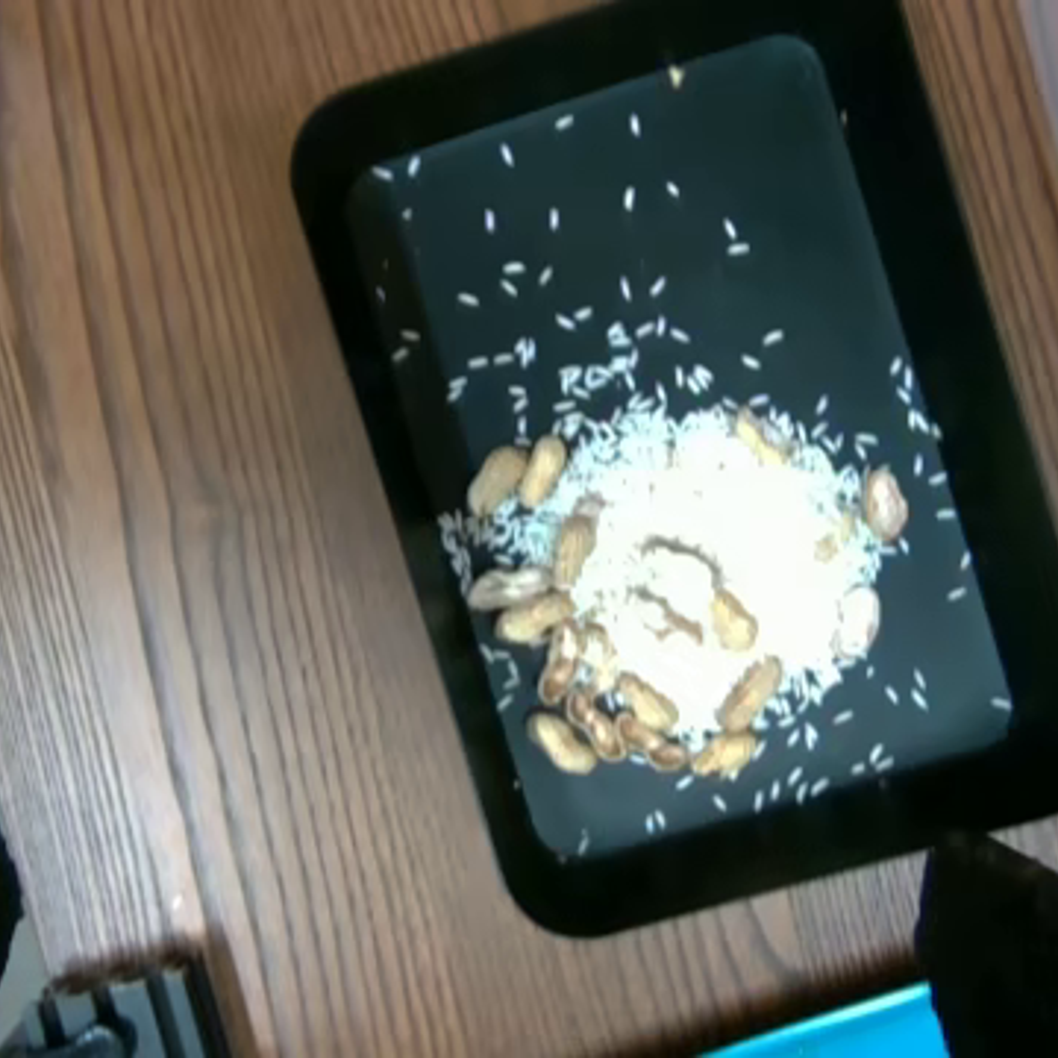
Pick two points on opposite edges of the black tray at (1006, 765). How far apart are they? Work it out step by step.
Real span ≈ 19.3 cm
Edges: (405, 538), (1001, 358)
Span in pixels = sqrt((1001 - 405)^2 + (538 - 358)^2) = 623 px
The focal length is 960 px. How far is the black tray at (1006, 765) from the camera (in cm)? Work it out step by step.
Distance = focal length * real span / span in pixels = 960 * 19.3 / 623 = 29.7 cm
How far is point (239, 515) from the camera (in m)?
0.34
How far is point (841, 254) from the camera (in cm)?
31.7
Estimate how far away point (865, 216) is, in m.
0.32
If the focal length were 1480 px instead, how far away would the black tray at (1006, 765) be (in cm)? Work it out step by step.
Distance = focal length * real span / span in pixels = 1480 * 19.3 / 623 = 45.8 cm
